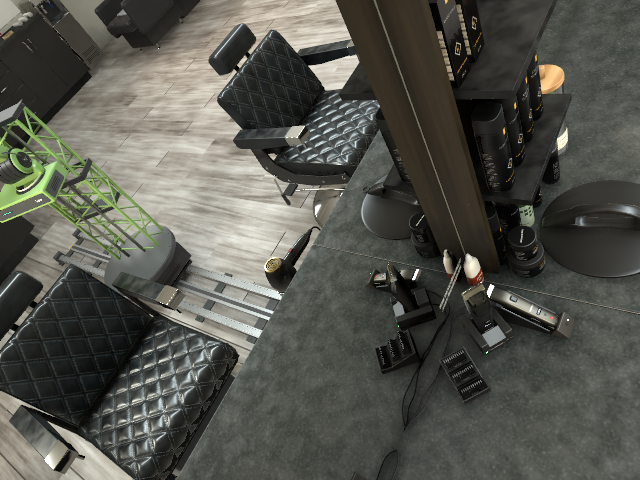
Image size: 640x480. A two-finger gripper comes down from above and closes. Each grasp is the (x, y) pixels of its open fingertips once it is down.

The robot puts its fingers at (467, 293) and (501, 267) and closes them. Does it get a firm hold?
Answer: No

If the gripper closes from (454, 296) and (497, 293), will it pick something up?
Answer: Yes

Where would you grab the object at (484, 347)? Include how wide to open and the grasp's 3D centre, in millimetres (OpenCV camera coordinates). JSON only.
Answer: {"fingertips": [[459, 304], [488, 286]], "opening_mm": 67, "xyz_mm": [308, 111, 972]}

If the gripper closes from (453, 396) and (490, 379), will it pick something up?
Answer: Yes

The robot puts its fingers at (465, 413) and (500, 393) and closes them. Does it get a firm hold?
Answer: No

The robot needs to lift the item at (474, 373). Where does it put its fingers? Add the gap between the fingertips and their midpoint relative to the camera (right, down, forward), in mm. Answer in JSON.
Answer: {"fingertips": [[446, 379], [476, 360]], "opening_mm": 76, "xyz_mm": [302, 277, 1037]}

